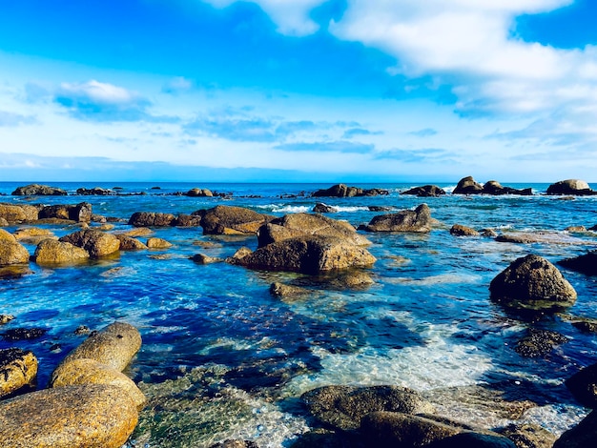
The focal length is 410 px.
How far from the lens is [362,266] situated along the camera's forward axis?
1609cm

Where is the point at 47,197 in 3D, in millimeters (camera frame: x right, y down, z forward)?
(-42467, -4432, 68750)

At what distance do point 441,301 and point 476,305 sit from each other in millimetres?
918

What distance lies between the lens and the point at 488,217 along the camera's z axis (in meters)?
37.6

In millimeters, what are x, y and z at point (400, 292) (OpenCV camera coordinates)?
(3131, 2102, 12539)

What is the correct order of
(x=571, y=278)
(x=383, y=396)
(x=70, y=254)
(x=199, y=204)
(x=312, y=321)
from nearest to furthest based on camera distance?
1. (x=383, y=396)
2. (x=312, y=321)
3. (x=571, y=278)
4. (x=70, y=254)
5. (x=199, y=204)

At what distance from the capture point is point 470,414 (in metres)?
5.97

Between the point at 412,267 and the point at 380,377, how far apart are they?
957cm

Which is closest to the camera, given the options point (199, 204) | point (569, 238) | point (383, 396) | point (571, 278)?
point (383, 396)

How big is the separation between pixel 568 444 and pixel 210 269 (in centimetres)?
1329

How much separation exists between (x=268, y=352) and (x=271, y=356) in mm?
190

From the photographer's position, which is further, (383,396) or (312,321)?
(312,321)

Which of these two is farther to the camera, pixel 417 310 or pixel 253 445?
pixel 417 310

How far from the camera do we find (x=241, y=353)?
8.05 metres

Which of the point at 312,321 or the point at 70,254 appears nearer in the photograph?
the point at 312,321

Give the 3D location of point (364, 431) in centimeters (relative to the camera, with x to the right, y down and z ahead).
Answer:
(88, 276, 541)

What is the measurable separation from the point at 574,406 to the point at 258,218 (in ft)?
72.7

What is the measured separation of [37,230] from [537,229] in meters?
32.6

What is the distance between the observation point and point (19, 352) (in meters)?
6.99

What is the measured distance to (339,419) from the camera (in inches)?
229

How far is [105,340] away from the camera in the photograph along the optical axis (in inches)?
298

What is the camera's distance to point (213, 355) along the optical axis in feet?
26.1

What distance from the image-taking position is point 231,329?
934 centimetres
